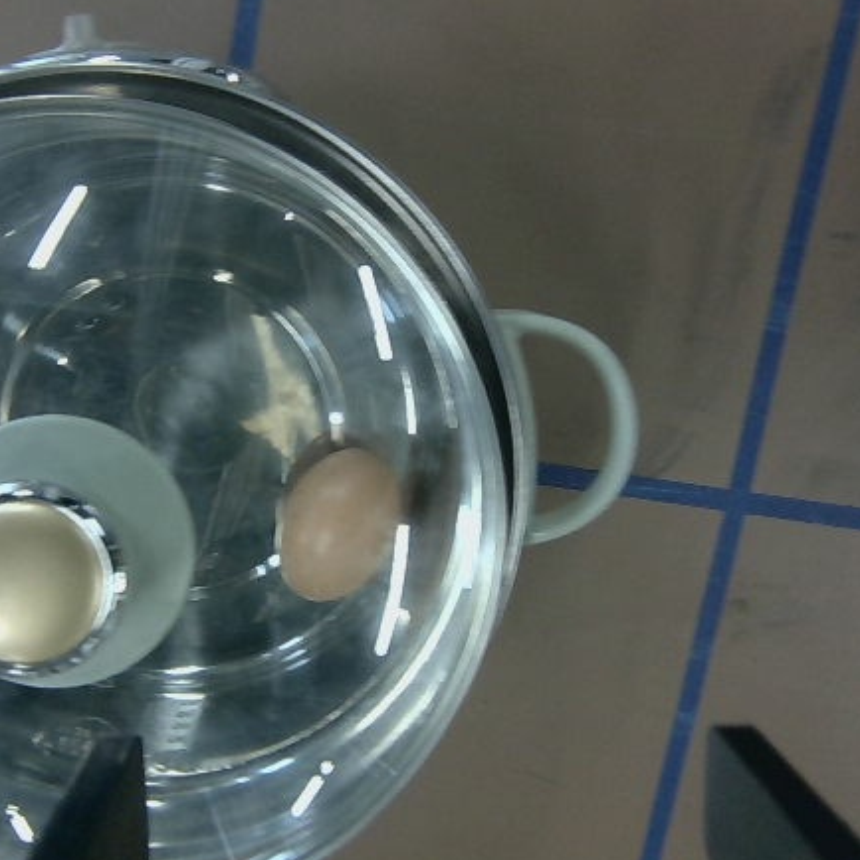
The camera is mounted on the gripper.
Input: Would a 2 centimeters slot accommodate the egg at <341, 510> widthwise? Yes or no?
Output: No.
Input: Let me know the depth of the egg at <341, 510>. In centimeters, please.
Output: 31.2
